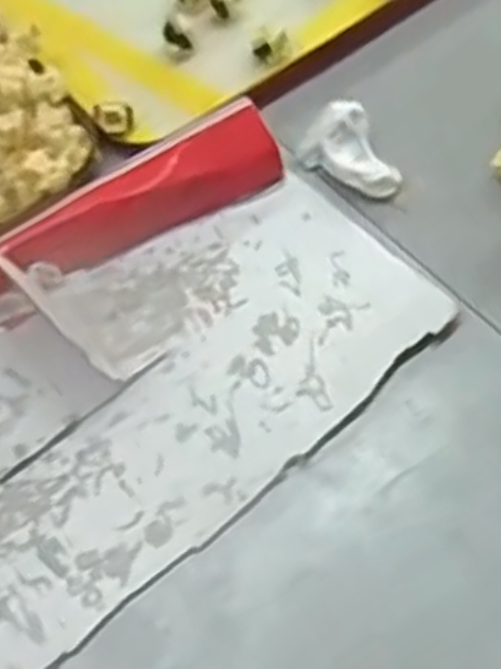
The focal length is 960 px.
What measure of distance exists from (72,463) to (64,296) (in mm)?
67

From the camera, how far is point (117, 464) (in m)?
0.345

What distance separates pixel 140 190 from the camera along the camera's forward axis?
37.4cm

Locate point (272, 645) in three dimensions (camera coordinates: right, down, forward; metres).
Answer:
(0.007, 0.102, 0.313)

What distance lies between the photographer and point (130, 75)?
0.437 metres

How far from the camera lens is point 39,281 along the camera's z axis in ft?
1.211

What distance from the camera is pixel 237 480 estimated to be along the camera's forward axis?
13.33 inches

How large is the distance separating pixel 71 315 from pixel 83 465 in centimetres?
5.9

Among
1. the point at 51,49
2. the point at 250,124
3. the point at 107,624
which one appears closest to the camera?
the point at 107,624

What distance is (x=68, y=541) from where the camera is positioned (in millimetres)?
332

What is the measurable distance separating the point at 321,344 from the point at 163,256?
7.5 cm

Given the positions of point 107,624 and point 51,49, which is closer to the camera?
point 107,624

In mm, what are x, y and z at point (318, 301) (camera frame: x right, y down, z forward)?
(26, -13, 373)

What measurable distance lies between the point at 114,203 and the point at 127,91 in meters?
0.083

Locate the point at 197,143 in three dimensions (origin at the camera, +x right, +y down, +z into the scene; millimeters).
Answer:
(-21, -74, 382)

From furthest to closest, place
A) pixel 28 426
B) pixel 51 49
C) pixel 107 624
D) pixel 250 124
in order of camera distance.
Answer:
pixel 51 49 > pixel 250 124 > pixel 28 426 > pixel 107 624

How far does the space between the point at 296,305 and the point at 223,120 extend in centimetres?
8.0

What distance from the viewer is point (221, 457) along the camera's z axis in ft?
1.126

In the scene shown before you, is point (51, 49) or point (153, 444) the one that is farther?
point (51, 49)

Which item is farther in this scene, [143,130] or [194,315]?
[143,130]

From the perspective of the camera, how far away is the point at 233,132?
1.275 ft

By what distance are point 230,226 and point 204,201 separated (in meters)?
0.016

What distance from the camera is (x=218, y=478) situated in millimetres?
339
